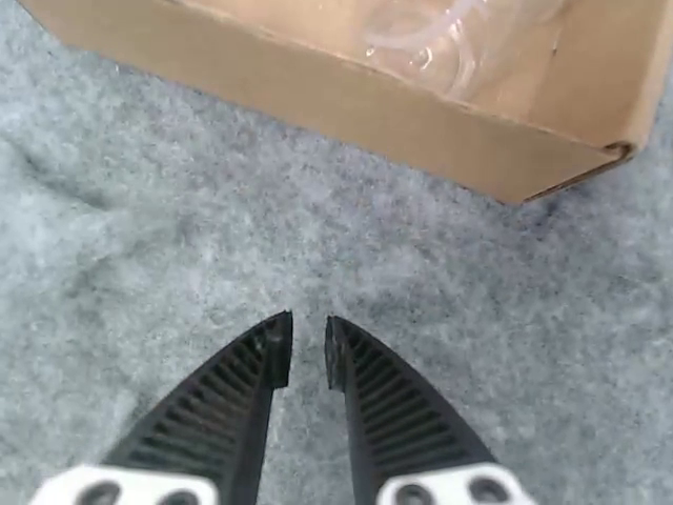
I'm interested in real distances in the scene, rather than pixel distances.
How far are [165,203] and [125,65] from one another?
44 mm

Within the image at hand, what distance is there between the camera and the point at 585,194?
0.491ft

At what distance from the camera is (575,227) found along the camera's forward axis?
0.15 metres

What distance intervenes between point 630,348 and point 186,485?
134mm

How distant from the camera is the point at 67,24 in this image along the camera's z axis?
0.417ft

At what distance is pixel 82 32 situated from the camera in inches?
5.10

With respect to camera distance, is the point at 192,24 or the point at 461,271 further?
the point at 461,271

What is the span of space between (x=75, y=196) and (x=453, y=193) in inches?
4.42

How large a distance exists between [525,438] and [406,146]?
92mm

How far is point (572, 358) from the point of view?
5.70 inches

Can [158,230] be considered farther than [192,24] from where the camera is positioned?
Yes

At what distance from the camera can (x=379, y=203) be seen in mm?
145

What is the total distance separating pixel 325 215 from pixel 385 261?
0.02 meters

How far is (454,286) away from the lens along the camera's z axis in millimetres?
144

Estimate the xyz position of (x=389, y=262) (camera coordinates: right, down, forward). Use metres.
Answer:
(0.013, 0.003, 0.143)

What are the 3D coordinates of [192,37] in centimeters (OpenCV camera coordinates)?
(-3.5, -5.0, 11.0)

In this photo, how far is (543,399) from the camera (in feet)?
0.47

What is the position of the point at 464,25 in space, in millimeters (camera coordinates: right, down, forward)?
(37, -71, 150)

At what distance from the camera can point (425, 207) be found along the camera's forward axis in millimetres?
146

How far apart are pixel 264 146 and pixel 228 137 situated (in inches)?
0.43
